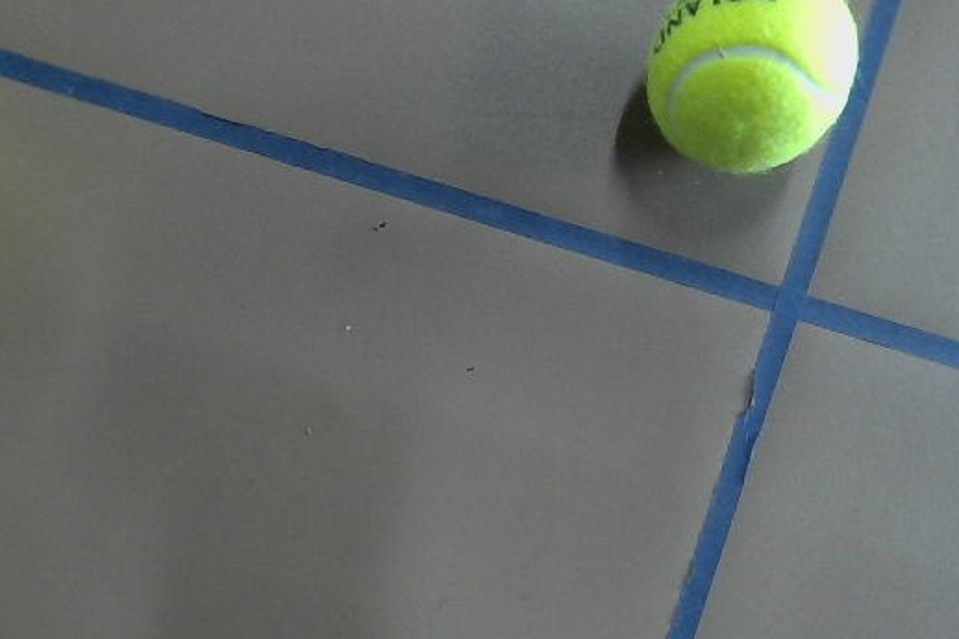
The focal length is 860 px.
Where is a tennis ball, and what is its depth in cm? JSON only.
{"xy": [750, 73], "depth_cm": 26.6}
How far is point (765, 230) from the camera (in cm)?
32.7
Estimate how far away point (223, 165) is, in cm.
32.9
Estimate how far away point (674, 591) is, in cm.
33.3
